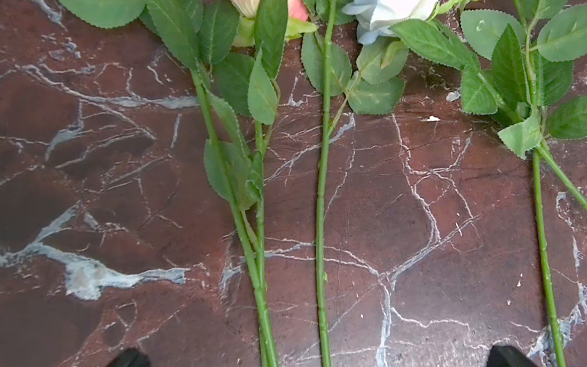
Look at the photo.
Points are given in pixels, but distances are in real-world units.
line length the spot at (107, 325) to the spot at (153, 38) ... 17.1cm.
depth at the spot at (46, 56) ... 23.4cm.
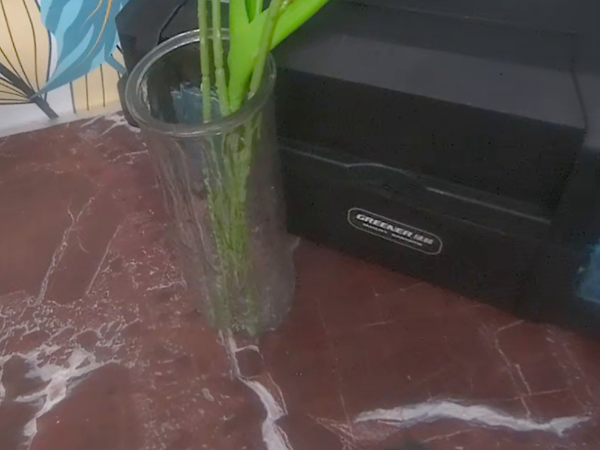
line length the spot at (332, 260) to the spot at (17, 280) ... 26.0cm.
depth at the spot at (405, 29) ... 31.9cm.
